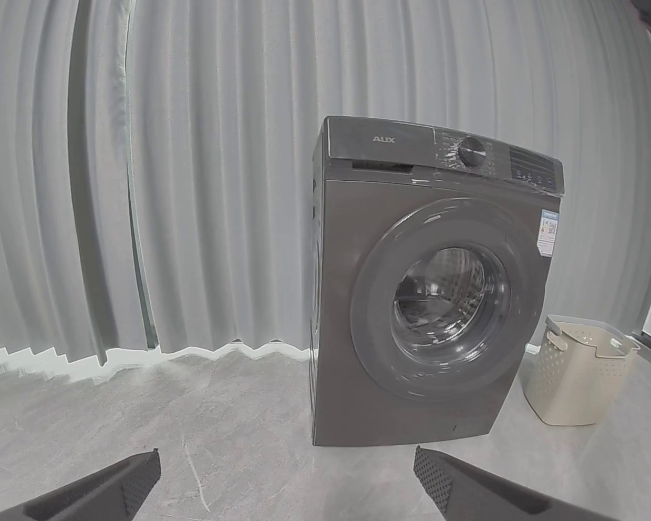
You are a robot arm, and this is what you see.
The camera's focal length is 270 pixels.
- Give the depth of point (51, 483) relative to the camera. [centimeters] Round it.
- About 35 centimeters from the camera.
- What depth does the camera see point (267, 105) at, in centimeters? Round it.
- Looks like 96 centimeters.
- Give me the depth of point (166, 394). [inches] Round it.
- It's roughly 33 inches from the lens.
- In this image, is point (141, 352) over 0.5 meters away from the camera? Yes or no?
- yes
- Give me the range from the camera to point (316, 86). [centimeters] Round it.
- Looks like 97 centimeters.
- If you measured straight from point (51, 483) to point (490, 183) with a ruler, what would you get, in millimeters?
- The distance is about 1356 millimeters.
